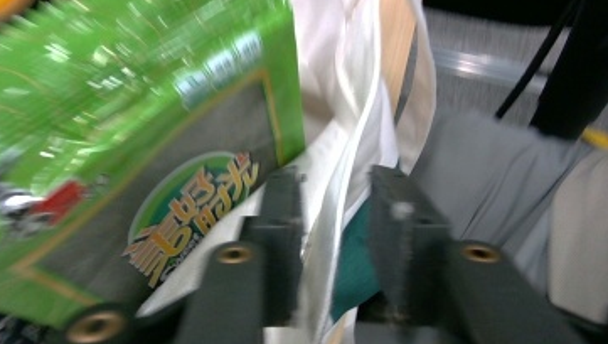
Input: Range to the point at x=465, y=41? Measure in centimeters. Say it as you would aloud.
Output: One hundred thirteen centimetres.
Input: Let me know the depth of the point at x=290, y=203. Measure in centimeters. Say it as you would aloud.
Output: Nine centimetres.
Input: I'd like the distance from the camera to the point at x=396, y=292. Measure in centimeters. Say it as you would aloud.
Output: Eight centimetres.
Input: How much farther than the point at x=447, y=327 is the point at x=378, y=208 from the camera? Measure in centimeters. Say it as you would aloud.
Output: Three centimetres.
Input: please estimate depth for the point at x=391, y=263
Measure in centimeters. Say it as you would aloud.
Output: Eight centimetres.
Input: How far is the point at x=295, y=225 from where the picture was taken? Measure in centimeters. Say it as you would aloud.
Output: Eight centimetres.
